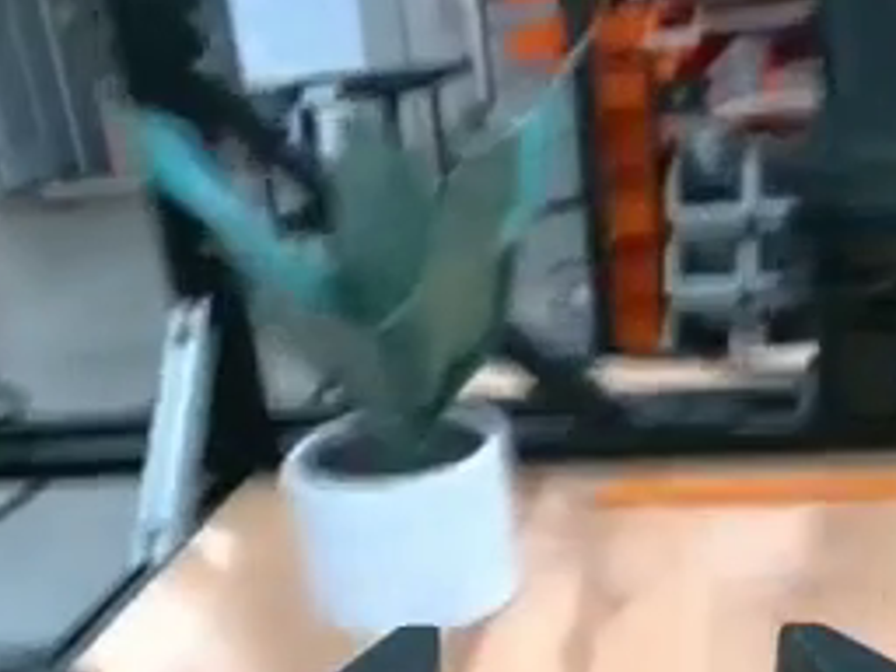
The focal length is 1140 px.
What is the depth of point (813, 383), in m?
0.623
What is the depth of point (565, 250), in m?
2.706
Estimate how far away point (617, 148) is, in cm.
240.4
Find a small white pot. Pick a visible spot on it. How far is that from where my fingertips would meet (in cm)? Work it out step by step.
Where the fingertips would meet: pixel (605, 671), depth ≈ 10.9 cm
Small white pot: pixel (407, 544), depth ≈ 46.8 cm
Forward = object depth − fingertip depth = 46.8 − 10.9 = 35.9 cm
Right of the fingertips ≈ -4.6 cm
Down from the fingertips ≈ 0.9 cm
Total distance = √(forward² + right² + down²) = √(35.9² + (-4.6)² + 0.9²) = 36.2 cm
